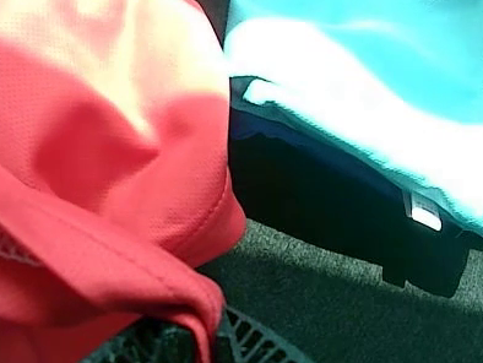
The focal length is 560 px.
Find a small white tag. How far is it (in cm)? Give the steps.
Pixel: (421, 207)
Edges: (405, 201), (440, 219)
Apparent span = √((440 − 405)² + (219 − 201)²) = 39 px
Real span ≈ 1.7 cm
Distance from the camera = focal length × real span / apparent span = 560 × 1.7 / 39 = 24.4 cm
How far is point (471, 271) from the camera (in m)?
0.298
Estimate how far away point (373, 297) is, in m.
0.275
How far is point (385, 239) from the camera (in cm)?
28.3
